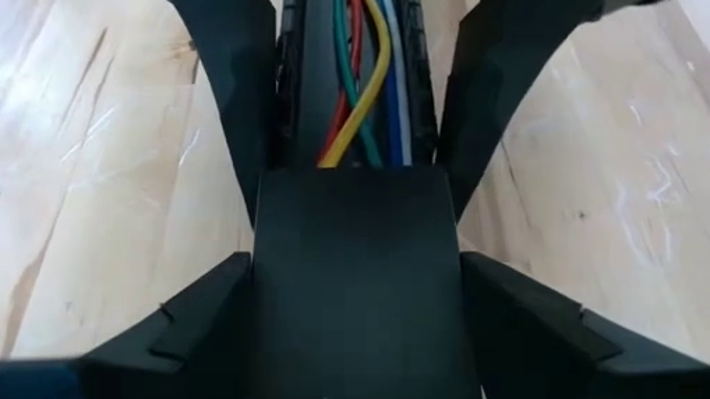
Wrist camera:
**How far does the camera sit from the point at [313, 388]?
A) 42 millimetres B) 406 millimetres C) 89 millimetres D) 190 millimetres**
C

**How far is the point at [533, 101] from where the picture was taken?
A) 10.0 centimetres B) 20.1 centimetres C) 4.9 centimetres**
B

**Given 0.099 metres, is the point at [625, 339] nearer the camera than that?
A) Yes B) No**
A

